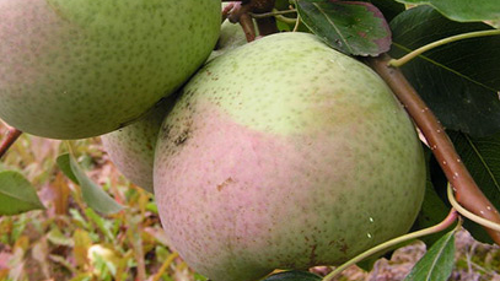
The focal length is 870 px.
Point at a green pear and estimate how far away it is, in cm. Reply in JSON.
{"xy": [284, 161], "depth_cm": 24.6}
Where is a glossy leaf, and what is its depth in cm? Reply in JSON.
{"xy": [457, 70], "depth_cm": 27.6}
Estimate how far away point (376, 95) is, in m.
0.260
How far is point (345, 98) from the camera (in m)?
0.254
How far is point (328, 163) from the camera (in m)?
0.244
